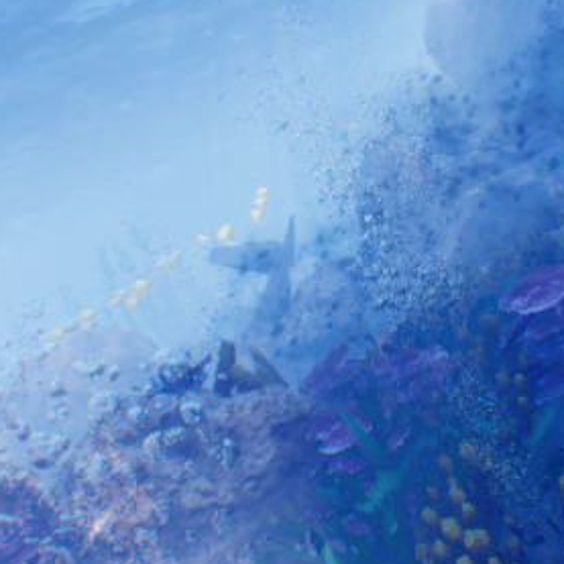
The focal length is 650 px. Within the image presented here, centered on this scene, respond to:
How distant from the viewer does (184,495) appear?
6.47m

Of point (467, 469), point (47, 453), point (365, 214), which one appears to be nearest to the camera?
point (467, 469)

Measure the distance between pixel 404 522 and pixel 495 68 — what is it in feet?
54.7

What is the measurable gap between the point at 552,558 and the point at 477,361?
232 centimetres

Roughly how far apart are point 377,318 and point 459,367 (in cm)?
1015

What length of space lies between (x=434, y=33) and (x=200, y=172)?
182 feet

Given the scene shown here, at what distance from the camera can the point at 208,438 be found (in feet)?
22.6

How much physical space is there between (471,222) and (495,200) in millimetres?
732

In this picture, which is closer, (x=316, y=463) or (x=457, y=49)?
(x=316, y=463)

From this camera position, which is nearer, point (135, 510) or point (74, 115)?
point (135, 510)

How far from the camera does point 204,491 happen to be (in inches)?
257

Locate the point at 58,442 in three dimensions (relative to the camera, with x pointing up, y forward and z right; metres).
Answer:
(-3.48, 16.62, -4.92)

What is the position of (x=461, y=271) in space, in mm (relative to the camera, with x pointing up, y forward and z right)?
(183, 9352, 2665)

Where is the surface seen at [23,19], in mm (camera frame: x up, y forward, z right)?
(7638, 19044, -7261)

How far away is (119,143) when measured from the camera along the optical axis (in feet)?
133

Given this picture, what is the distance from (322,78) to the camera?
5148cm

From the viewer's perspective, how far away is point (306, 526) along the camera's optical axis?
595 cm

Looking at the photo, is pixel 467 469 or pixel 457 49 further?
pixel 457 49

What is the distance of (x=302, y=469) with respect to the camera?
23.3ft

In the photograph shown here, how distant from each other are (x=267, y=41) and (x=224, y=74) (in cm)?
365

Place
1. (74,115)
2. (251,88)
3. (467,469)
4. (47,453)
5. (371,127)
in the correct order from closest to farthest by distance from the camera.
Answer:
(467,469)
(47,453)
(74,115)
(251,88)
(371,127)

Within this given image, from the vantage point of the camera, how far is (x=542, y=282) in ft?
21.3

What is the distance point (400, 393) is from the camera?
7.29m
